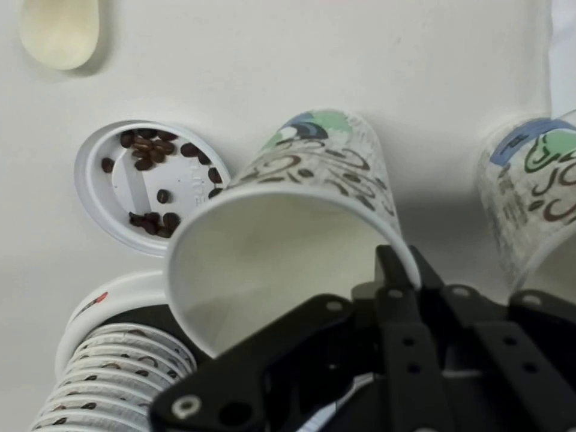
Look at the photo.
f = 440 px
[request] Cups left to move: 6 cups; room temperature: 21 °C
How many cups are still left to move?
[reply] 6 cups
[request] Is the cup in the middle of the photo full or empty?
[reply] Empty
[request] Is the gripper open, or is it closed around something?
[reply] Closed around a paper cup
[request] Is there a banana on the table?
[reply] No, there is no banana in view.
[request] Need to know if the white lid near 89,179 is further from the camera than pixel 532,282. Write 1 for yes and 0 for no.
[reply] 1
